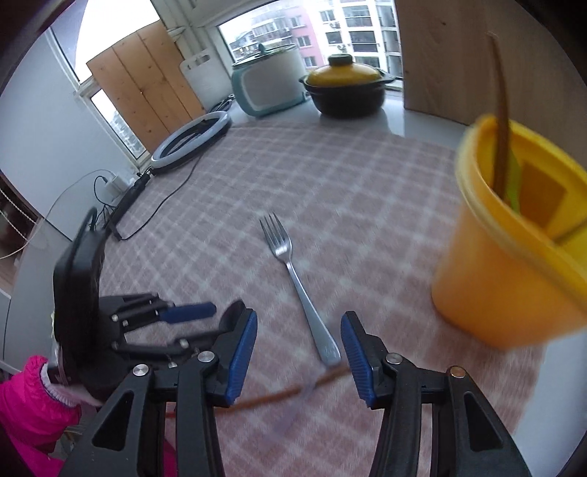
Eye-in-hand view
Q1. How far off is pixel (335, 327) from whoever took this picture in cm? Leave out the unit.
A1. 19.3

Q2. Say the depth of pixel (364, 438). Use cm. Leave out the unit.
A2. 13.3

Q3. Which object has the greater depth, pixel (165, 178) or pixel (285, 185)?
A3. pixel (165, 178)

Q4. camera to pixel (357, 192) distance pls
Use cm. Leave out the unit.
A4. 26.3

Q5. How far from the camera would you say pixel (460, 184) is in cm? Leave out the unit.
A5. 8.0

